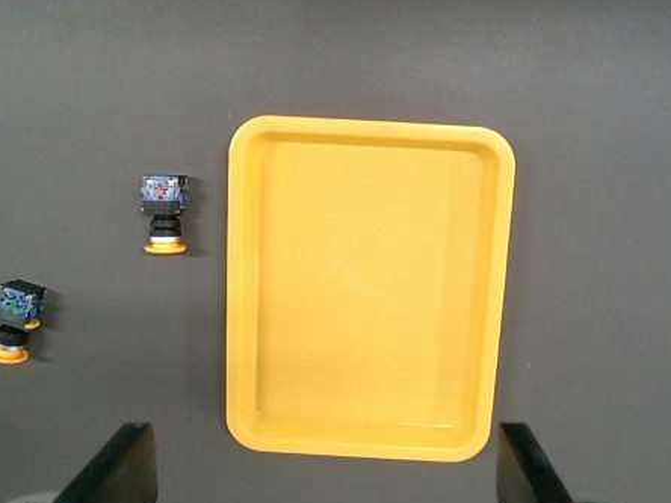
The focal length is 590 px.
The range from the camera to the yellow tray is 0.588 m.
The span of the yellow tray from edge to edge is 0.269 m.
